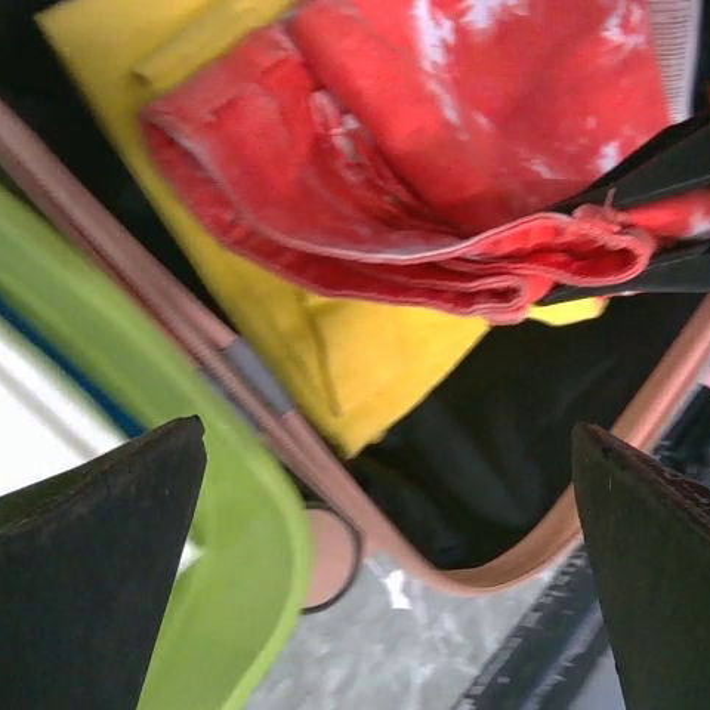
Query: Cropping away the half of the image with the part of the blue cloth located at x=123, y=420, which half would be kept, right or left?
Result: right
Query: Pushing it away from the image centre, which direction does the lime-green plastic tray located at x=235, y=599 go: right or left?
Result: left
